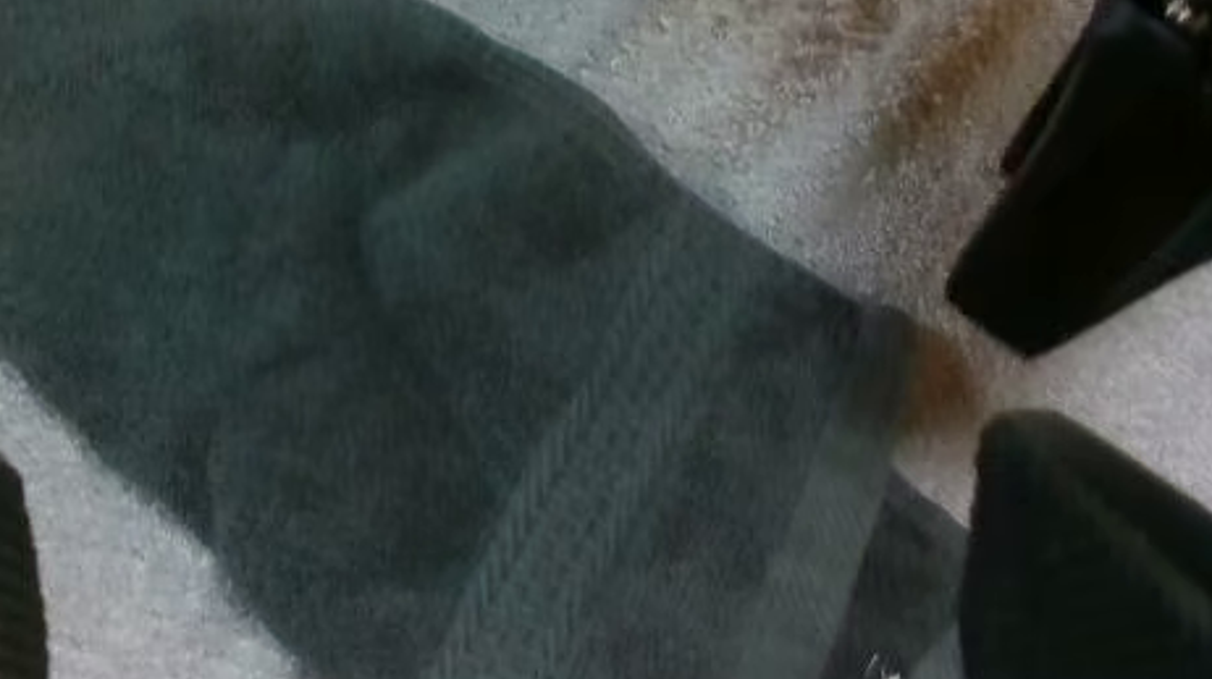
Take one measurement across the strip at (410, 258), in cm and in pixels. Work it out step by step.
Physical span ≈ 14.6 cm
Edges: (207, 543), (547, 68)
Apparent span = √((547 - 207)² + (543 - 68)²) = 584 px
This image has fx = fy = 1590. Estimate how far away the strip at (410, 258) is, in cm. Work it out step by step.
Depth = focal length × physical span / apparent span = 1590 × 14.6 / 584 = 39.8 cm
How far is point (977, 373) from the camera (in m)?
0.375
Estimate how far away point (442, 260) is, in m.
0.383
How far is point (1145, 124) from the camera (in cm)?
26.7
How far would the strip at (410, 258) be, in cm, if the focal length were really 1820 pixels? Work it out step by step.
Depth = focal length × physical span / apparent span = 1820 × 14.6 / 584 = 45.5 cm
